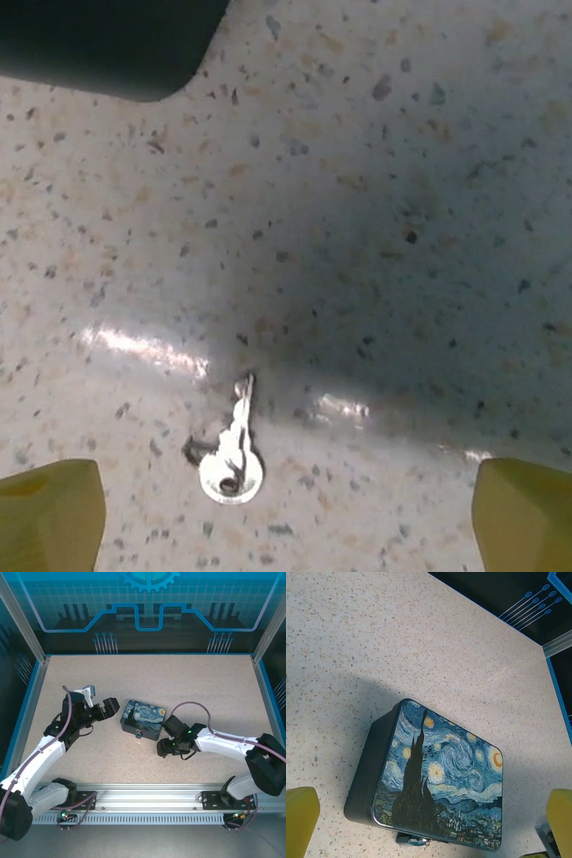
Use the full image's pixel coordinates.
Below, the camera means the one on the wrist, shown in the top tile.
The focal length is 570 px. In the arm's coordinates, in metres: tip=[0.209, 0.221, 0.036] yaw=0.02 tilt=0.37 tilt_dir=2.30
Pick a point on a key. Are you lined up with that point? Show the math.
Key: at (232, 459)
Where the gripper would land: (318, 420)
Error right in the picture ≈ -0.020 m
Error up in the picture ≈ -0.012 m
Picture right, in the arm's axes = (cos(yaw), sin(yaw)) = (cos(0.02), sin(0.02)) = (1.000, 0.020)
Picture up, in the arm's axes = (-sin(yaw), cos(yaw)) = (-0.020, 1.000)
Move = error right × picture right + error up × picture up = -0.020 × (1.000, 0.020) + (-0.012) × (-0.020, 1.000) = (-0.020, -0.012) m
New position = tip + move = (0.209, 0.221) + (-0.020, -0.012) = (0.189, 0.209) m
Length of the move = √((-0.020)² + (-0.012)²) = 0.023 m
Lined up (within 0.02 m)? 0.023 ≥ 0.02, so no
